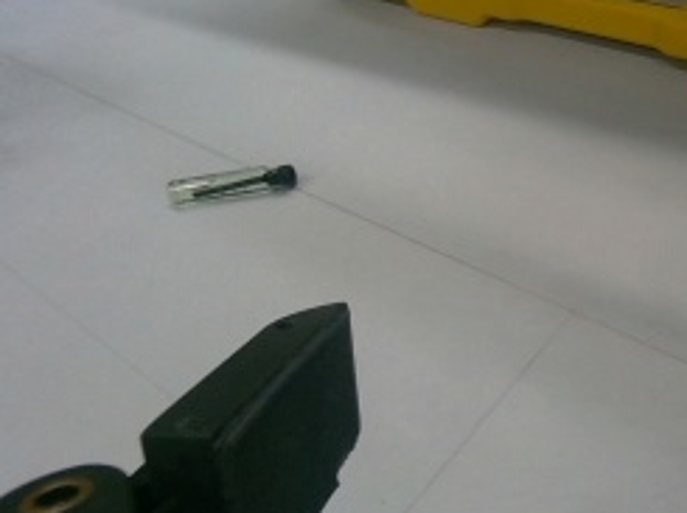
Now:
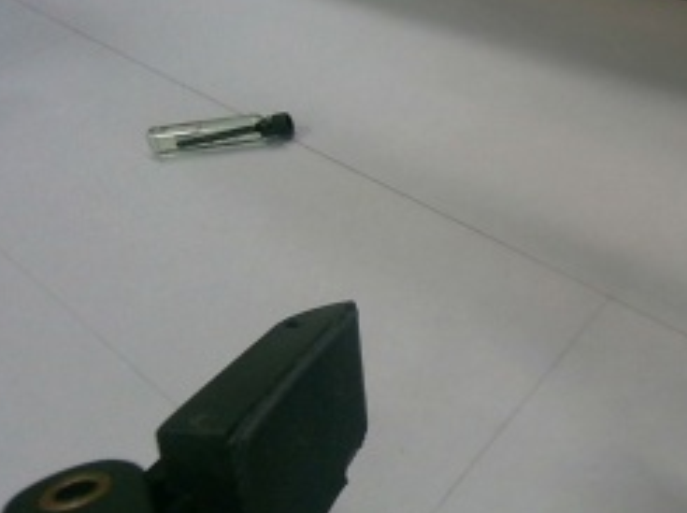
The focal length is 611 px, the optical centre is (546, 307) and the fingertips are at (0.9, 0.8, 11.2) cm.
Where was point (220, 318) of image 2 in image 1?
[231, 342]
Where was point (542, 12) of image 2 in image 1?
[518, 71]
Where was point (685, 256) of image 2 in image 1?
[642, 276]
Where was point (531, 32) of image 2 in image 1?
[507, 88]
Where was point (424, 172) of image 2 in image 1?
[412, 212]
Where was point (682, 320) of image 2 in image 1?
[640, 331]
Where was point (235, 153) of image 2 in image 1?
[245, 201]
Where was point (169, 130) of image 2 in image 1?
[186, 183]
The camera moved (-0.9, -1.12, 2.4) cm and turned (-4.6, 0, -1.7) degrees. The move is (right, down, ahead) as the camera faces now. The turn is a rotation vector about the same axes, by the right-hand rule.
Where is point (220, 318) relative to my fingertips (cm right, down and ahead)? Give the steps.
Same point in image 1: (231, 342)
Lens distortion: small
With the camera's turn undone = (231, 342) rotated by (4.6, 0, 1.7) degrees = (231, 284)
Parallax in y = 284 − 318 = -34 px
Pixels from centre = 284 − 307 = -23 px
Depth = (focal length × move down − pixels from centre × move ahead) / parallax = (611 × (-1.12) − (-23) × 2.4) / (-34) = (-684.32 − (-55.2)) / (-34) = -629.12 / (-34) = 18.5 cm
Right of the camera = (x − centre x) × depth / focal length = (220 − 546) × 18.5 / 611 = -9.9 cm
Down from the camera = (y − centre y) × depth / focal length = (318 − 307) × 18.5 / 611 = 0.3 cm
Offset = (right, down, depth) − fingertips = (-9.9, 0.3, 18.5) − (0.9, 0.8, 11.2) = (-10.8, -0.5, 7.3) cm
Between the fingers? no
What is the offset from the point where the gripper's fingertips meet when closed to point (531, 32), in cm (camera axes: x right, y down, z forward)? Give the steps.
Same point in image 1: (507, 88)
Lens distortion: small
With the camera's turn undone = (507, 88) rotated by (4.6, 0, 1.7) degrees = (513, 30)
Parallax in x = 513 − 531 = -18 px
Pixels from centre = 513 − 546 = -33 px
Depth = (focal length × move right − pixels from centre × move ahead) / parallax = (611 × (-0.9) − (-33) × 2.4) / (-18) = (-549.9 − (-79.2)) / (-18) = -470.7 / (-18) = 26.1 cm
Right of the camera = (x − centre x) × depth / focal length = (531 − 546) × 26.1 / 611 = -0.6 cm
Down from the camera = (y − centre y) × depth / focal length = (32 − 307) × 26.1 / 611 = -11.7 cm
Offset = (right, down, depth) − fingertips = (-0.6, -11.7, 26.1) − (0.9, 0.8, 11.2) = (-1.5, -12.5, 14.9) cm
Between the fingers? no
